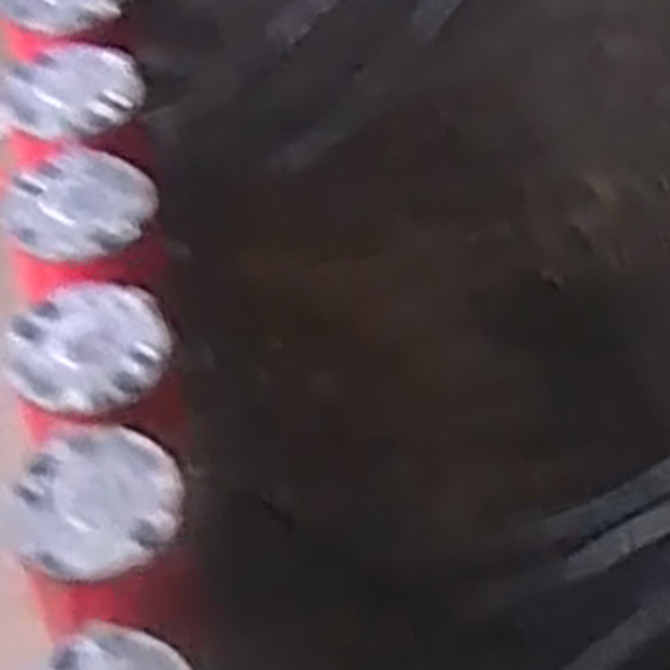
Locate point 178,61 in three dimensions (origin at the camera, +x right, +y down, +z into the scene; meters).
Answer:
(-0.120, -0.211, 1.082)

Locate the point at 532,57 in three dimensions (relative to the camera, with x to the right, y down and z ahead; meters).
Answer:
(0.151, -0.214, 1.096)

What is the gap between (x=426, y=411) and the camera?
894 millimetres

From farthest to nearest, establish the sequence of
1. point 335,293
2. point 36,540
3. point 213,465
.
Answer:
point 335,293, point 213,465, point 36,540

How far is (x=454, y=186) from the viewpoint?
39.56 inches

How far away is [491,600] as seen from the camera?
2.191 feet

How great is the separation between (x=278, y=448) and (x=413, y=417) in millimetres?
98

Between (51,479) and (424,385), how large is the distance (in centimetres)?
33.6

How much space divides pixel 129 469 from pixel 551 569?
0.655 feet

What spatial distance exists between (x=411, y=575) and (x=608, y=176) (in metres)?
0.42

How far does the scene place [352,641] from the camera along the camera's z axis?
0.72m

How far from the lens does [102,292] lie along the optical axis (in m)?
0.69

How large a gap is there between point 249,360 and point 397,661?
22.0 cm

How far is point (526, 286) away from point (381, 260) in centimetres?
11.5

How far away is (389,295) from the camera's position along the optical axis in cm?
93.3

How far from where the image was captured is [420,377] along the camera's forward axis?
35.75 inches

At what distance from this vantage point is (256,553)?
75.9cm

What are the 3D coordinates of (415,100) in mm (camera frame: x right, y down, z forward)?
(57, -167, 1013)

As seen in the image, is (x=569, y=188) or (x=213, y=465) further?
(x=569, y=188)

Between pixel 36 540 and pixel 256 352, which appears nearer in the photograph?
pixel 36 540

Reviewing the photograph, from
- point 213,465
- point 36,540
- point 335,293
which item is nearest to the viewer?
point 36,540

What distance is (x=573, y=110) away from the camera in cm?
108.4
